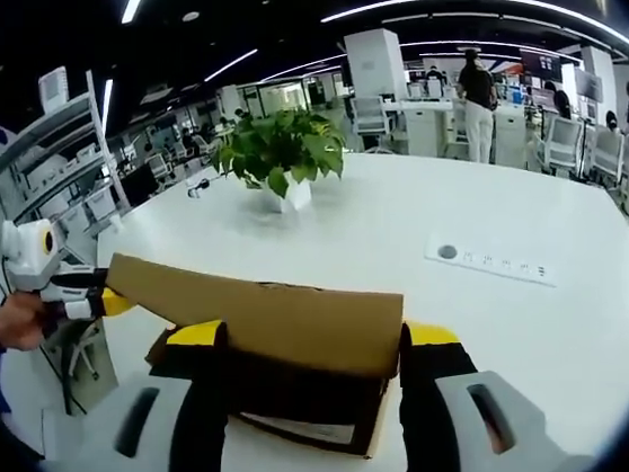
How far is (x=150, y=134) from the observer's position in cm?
468.2

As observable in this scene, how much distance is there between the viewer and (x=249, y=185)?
2.057 ft

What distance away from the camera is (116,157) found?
418.9cm

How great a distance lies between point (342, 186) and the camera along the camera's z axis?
2.523ft

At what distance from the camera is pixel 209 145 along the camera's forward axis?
16.422 ft

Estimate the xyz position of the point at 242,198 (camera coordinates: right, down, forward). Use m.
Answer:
(-0.272, -0.140, 0.868)

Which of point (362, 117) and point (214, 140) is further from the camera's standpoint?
point (214, 140)

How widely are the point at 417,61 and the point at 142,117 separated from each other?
7.31 meters

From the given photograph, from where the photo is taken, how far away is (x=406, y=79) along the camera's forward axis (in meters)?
4.45

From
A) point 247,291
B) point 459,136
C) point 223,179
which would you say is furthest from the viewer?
point 459,136

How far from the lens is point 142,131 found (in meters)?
4.51

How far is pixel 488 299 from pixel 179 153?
247.17 inches

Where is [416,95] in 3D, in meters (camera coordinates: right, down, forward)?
(2.290, -3.092, 4.252)

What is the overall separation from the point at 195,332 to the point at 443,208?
23.44 inches

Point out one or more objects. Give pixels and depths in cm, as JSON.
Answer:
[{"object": "potted plant", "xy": [280, 158], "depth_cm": 55.7}, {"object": "raised cardboard lid", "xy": [260, 318], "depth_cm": 11.7}]

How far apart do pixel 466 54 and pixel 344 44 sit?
3970 millimetres

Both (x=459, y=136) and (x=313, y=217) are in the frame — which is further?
(x=459, y=136)

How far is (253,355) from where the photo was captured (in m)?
0.10
